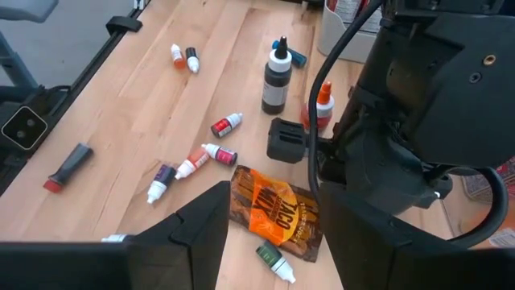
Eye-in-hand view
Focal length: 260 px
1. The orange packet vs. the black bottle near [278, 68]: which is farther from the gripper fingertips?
The black bottle
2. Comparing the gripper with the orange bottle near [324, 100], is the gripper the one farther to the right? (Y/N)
N
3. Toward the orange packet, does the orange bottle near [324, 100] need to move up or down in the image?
Down
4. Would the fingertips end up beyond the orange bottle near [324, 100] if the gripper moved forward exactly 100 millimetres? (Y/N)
N
